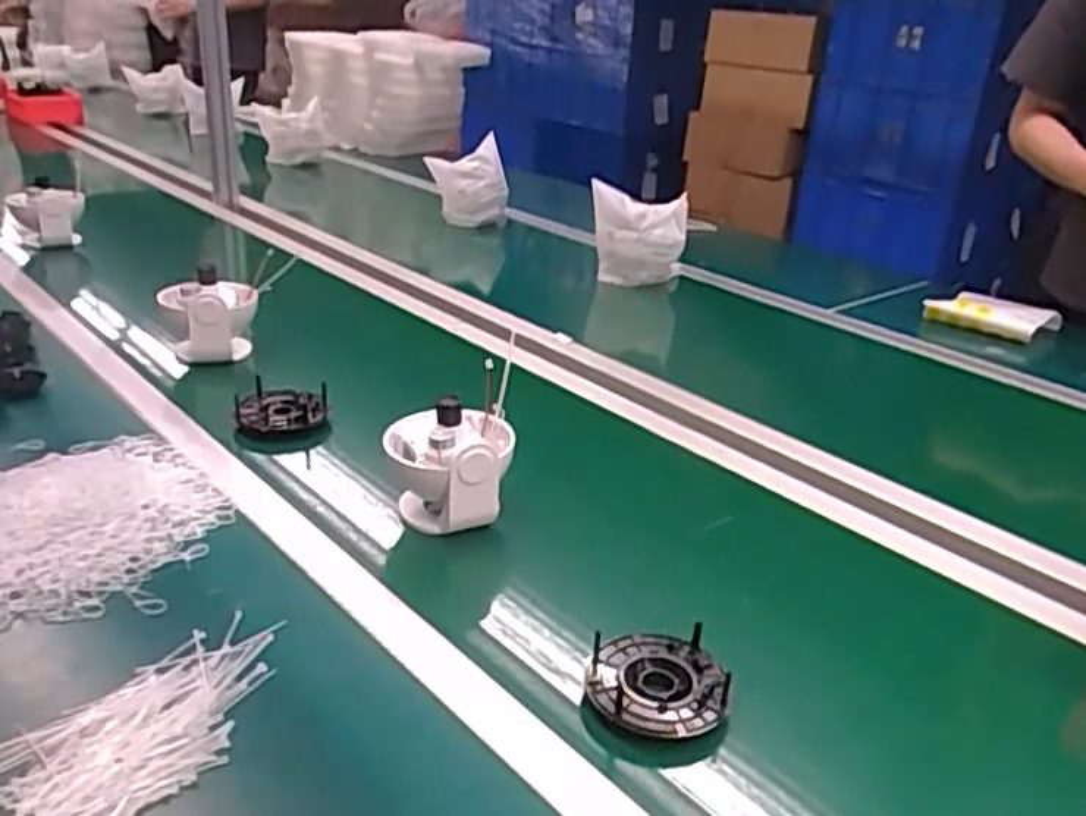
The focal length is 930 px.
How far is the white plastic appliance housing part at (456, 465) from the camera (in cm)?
86.9
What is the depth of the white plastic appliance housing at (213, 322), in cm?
121.0
